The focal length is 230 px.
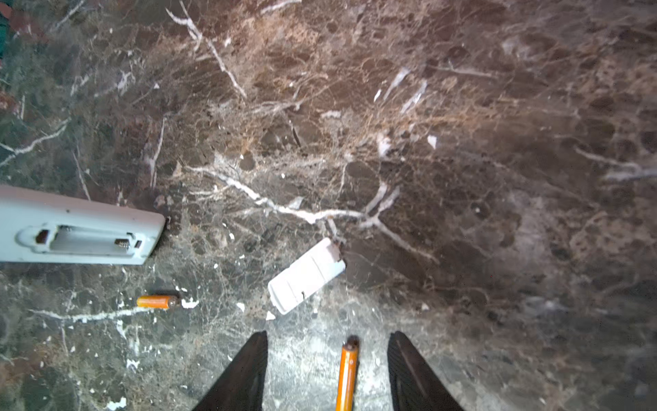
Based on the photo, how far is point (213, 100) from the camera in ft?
0.729

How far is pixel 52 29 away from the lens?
0.360 metres

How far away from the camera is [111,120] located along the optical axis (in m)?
0.280

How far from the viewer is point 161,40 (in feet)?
0.851

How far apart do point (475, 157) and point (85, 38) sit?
0.502m

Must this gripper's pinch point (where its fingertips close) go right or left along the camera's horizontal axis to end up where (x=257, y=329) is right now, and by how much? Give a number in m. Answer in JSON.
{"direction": "left", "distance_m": 0.052}

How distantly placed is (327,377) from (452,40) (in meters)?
0.226

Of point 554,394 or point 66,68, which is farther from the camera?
point 66,68

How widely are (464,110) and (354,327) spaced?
5.82 inches

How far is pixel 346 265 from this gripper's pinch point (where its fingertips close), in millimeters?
70

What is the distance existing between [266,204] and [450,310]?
0.146 meters

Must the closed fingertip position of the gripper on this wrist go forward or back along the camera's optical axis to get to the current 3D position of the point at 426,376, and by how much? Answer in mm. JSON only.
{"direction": "back", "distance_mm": 26}

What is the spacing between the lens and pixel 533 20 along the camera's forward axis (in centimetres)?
13.5

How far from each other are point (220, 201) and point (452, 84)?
0.648 ft

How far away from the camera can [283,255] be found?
0.587 ft

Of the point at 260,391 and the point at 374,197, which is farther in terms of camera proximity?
the point at 374,197

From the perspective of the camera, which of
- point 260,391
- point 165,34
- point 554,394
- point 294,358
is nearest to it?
point 260,391

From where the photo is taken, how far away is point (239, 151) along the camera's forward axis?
20.5 centimetres

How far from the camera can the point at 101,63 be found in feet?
0.986

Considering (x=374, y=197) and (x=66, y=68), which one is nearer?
(x=374, y=197)

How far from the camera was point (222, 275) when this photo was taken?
0.649ft

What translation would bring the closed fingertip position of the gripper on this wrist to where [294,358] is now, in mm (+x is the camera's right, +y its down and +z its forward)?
(-22, 48, 73)

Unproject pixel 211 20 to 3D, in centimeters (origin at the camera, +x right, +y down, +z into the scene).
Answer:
(-11.5, -18.2, 23.3)

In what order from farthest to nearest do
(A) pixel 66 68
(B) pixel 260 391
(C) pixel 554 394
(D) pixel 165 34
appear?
1. (A) pixel 66 68
2. (D) pixel 165 34
3. (C) pixel 554 394
4. (B) pixel 260 391

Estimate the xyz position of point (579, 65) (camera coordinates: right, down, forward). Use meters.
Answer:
(0.137, -0.075, 0.125)

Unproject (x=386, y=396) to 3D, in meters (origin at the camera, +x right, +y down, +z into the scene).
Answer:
(0.038, 0.107, 0.144)

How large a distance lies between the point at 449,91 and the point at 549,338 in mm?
141
